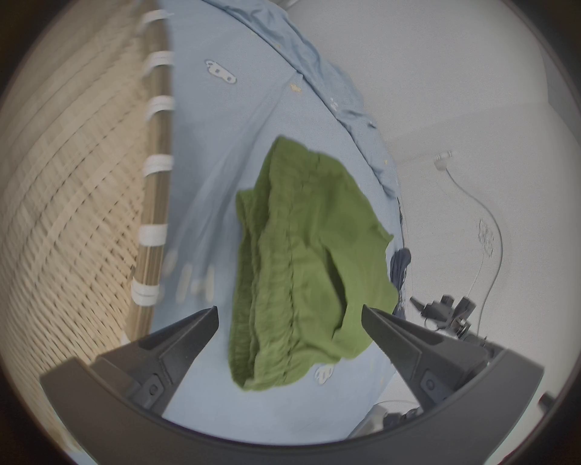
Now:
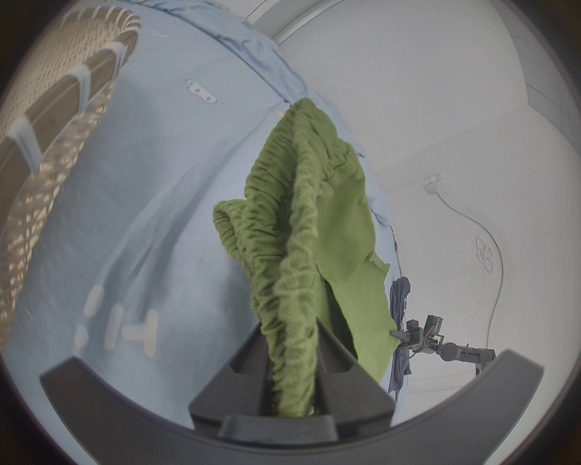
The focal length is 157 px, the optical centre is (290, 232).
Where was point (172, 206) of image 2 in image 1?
[219, 183]
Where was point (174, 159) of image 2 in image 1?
[213, 142]
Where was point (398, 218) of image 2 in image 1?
[406, 191]
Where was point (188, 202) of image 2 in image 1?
[231, 180]
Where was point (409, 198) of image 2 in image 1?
[418, 172]
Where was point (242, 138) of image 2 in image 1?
[264, 117]
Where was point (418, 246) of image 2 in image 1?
[423, 220]
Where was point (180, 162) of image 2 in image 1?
[219, 145]
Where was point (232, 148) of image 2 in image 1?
[257, 128]
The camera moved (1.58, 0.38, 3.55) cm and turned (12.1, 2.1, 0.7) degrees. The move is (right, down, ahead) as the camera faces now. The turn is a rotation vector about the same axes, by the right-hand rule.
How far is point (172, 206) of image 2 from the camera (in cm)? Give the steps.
Same point in image 1: (219, 183)
Lens distortion: too large to triangulate
Depth by eye ≈ 9.0 cm
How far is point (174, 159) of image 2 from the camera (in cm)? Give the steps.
Same point in image 1: (213, 142)
Lens distortion: too large to triangulate
Depth by eye ≈ 9.9 cm
